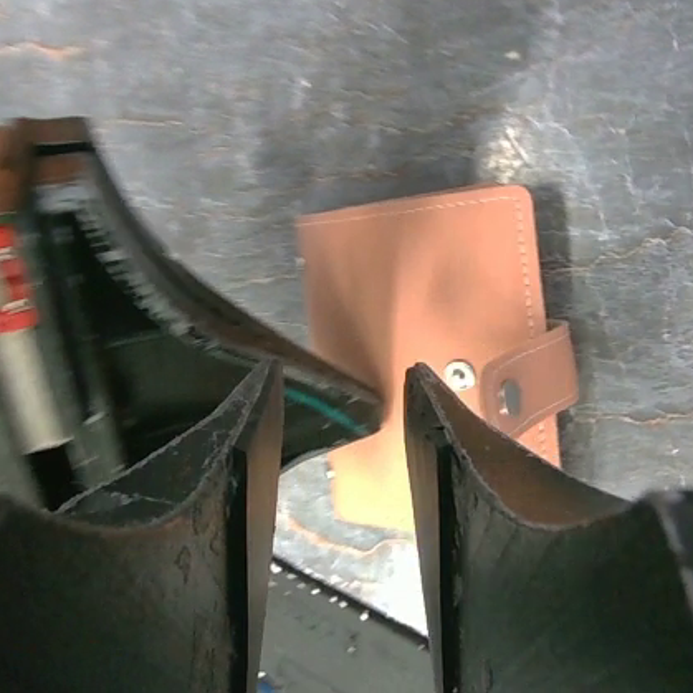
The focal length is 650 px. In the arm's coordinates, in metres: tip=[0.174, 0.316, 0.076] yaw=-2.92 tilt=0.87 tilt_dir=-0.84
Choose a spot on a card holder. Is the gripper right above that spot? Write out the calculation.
Card holder: at (429, 291)
Spot straight below the gripper: (425, 338)
Error right in the image ≈ 0.001 m
Error up in the image ≈ 0.014 m
Image right, in the arm's axes = (cos(yaw), sin(yaw)) = (cos(-2.92), sin(-2.92)) = (-0.976, -0.220)
Image up, in the arm's axes = (-sin(yaw), cos(yaw)) = (0.220, -0.976)
Move = error right × image right + error up × image up = 0.001 × (-0.976, -0.220) + 0.014 × (0.220, -0.976) = (0.002, -0.014) m
Goal = tip + move = (0.174, 0.316) + (0.002, -0.014) = (0.176, 0.302) m
Length of the move = √(0.002² + (-0.014)²) = 0.014 m
Lined up (within 0.02 m)? 0.014 < 0.02, so yes
